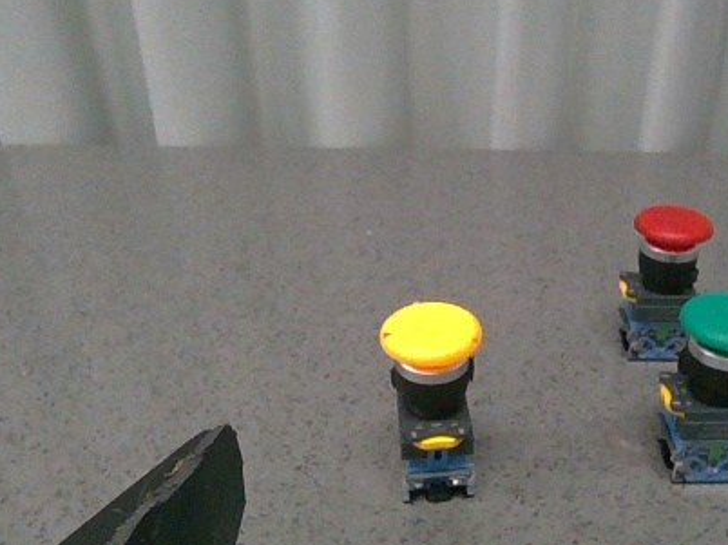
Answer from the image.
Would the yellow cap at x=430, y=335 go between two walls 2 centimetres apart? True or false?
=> false
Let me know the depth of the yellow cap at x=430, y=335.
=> 270 millimetres
